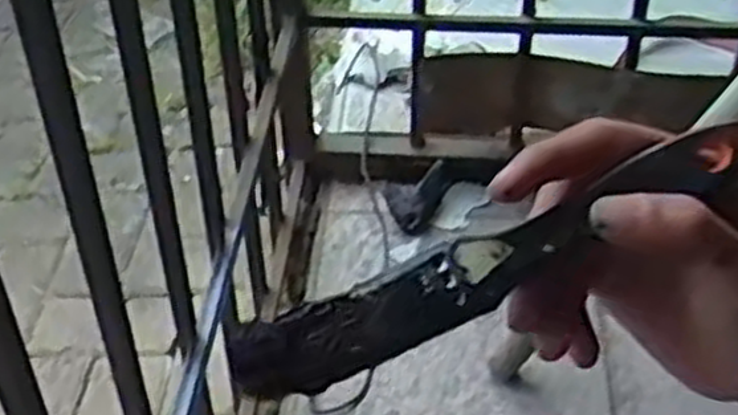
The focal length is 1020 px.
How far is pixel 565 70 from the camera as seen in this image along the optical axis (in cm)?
113.0

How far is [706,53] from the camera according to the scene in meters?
1.275

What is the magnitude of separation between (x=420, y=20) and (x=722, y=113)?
37.5 centimetres

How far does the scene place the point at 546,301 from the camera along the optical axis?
1.051ft

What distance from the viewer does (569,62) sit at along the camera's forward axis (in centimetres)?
112.2

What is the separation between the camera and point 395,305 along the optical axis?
31.0cm

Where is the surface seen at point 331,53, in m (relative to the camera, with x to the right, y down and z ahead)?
(-0.060, -0.249, 1.642)

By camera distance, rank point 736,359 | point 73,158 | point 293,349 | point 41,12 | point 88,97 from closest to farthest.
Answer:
point 293,349 → point 736,359 → point 41,12 → point 73,158 → point 88,97

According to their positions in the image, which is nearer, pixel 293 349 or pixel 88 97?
pixel 293 349

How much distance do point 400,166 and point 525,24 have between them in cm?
23.2

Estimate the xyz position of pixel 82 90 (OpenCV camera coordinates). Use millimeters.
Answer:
(-384, -157, 1346)

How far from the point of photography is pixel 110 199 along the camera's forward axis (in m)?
1.382

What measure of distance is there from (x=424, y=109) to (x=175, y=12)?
489 mm

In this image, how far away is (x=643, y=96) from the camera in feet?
3.744

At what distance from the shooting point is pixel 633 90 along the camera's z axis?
3.704ft

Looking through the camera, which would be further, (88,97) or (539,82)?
(88,97)

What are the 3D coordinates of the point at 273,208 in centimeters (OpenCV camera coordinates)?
(-10.8, 0.2, 115.0)

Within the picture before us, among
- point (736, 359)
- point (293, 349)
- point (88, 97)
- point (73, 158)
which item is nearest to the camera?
point (293, 349)

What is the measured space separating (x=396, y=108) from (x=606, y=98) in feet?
0.891

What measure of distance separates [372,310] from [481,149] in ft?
2.999

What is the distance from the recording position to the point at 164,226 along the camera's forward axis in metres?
0.691

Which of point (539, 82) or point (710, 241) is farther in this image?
point (539, 82)

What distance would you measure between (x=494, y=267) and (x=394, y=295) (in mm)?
32
